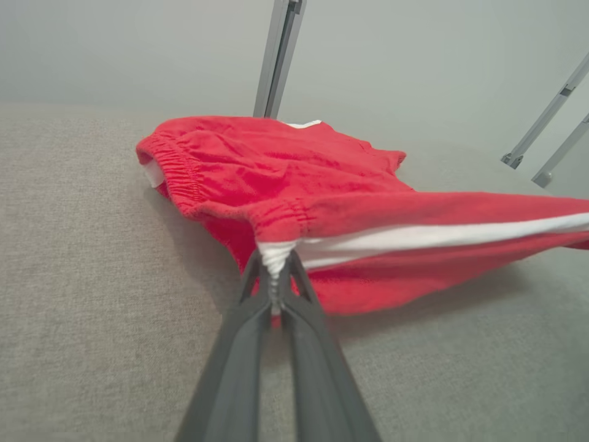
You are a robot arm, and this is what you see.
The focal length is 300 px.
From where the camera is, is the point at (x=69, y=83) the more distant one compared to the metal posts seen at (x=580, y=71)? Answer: no
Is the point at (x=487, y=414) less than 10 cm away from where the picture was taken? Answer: no
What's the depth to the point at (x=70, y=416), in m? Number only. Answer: 0.119
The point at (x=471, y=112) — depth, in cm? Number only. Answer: 96.8
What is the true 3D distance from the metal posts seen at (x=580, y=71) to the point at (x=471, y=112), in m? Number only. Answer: 0.395
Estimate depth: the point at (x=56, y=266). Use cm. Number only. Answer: 16.4
